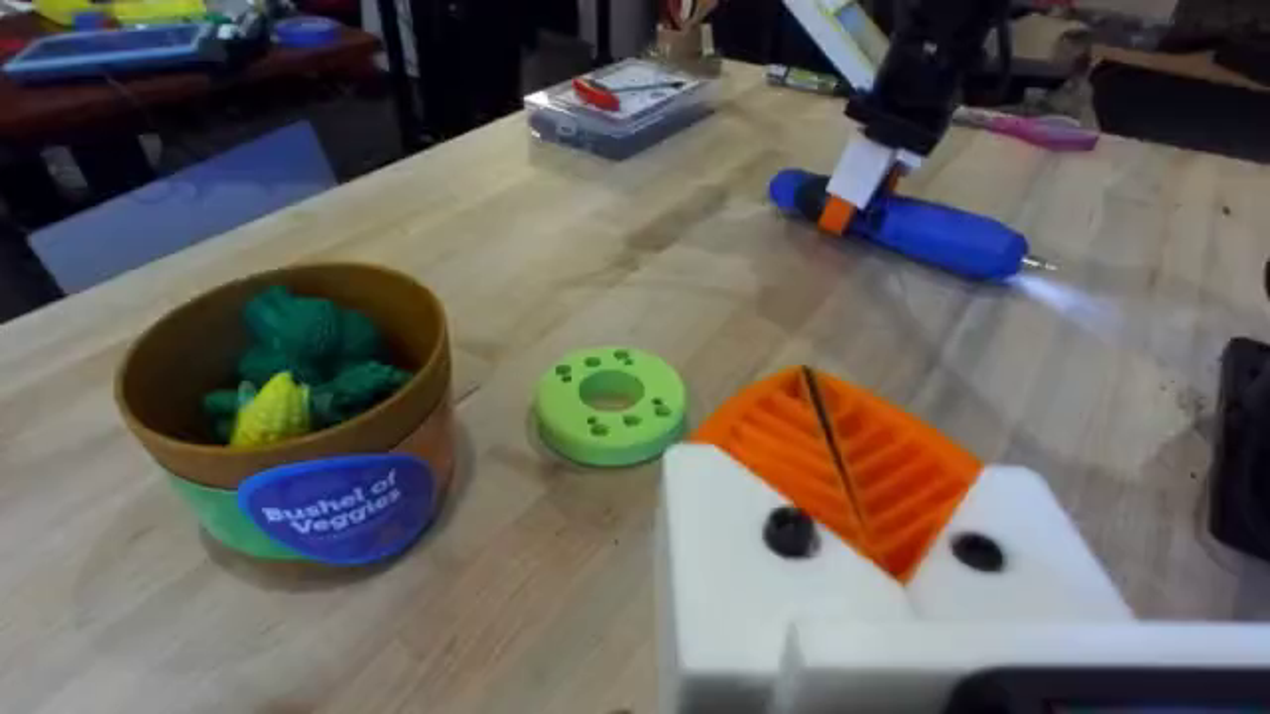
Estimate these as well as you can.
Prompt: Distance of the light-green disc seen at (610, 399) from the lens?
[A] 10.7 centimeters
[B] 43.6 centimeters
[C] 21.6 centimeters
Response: [B]

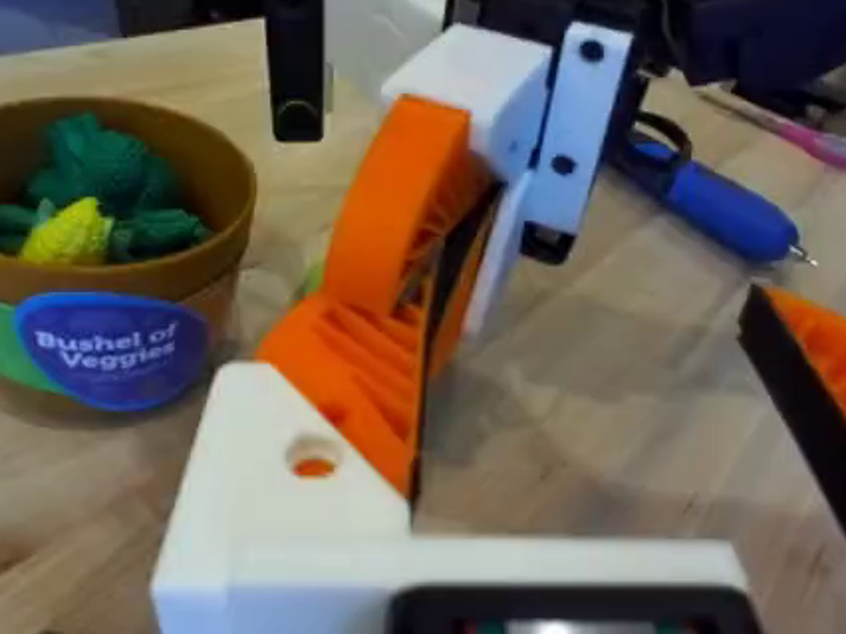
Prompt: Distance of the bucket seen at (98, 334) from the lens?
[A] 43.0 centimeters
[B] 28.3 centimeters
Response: [B]

